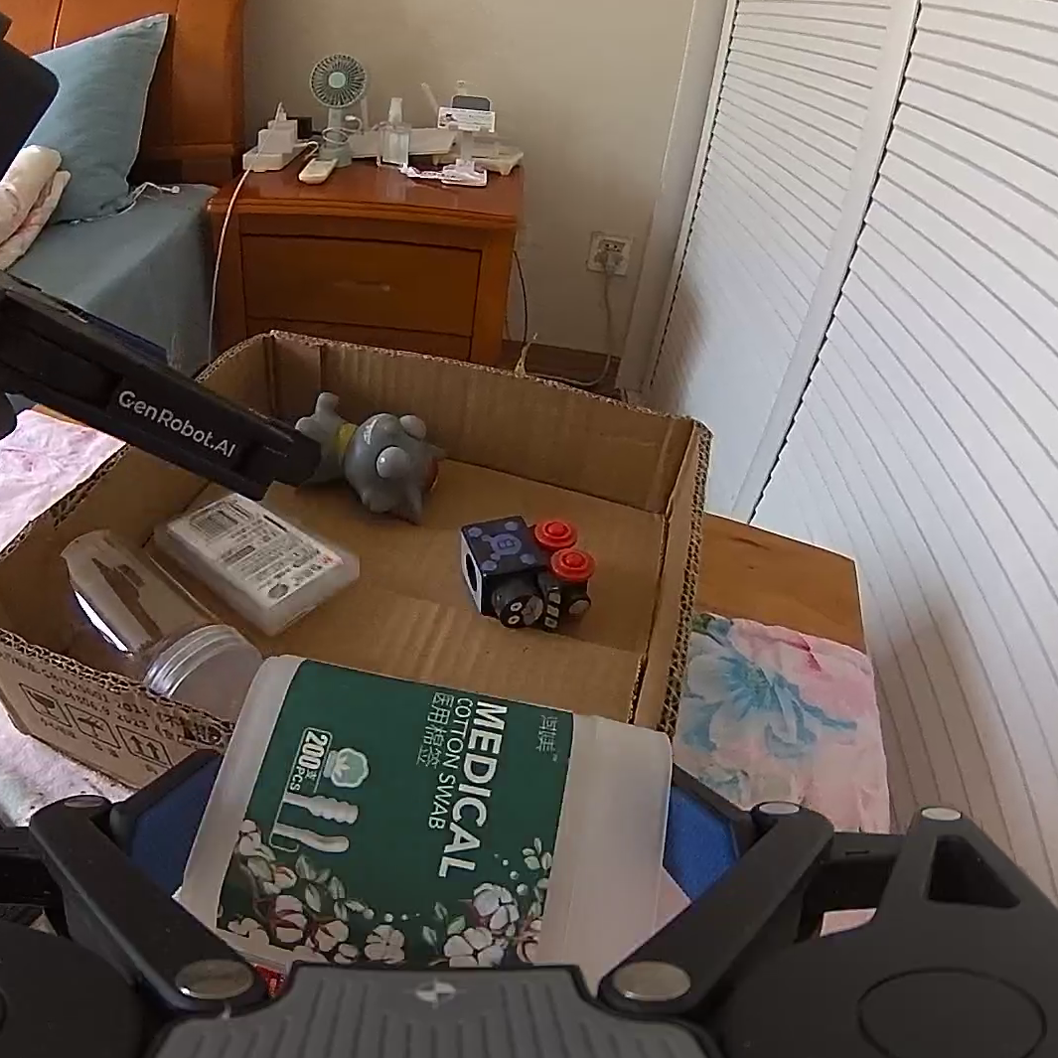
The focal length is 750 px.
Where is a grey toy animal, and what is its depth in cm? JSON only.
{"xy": [385, 457], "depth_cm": 35.4}
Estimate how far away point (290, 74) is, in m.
1.120
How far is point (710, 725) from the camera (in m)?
0.311
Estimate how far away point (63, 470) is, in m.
0.411
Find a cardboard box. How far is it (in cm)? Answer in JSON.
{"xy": [534, 448], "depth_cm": 39.4}
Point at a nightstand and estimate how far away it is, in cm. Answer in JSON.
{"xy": [374, 255], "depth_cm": 103.1}
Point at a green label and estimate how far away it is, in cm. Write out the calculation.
Position in the image: (401, 816)
Endpoints: (250, 799), (551, 858)
Size in the image = √((551 − 250)² + (858 − 799)²) = 307 px
Physical size ≈ 4.9 cm
Depth = focal length × physical size ÷ size in the image = 750 × 4.9 ÷ 307 = 12.0 cm
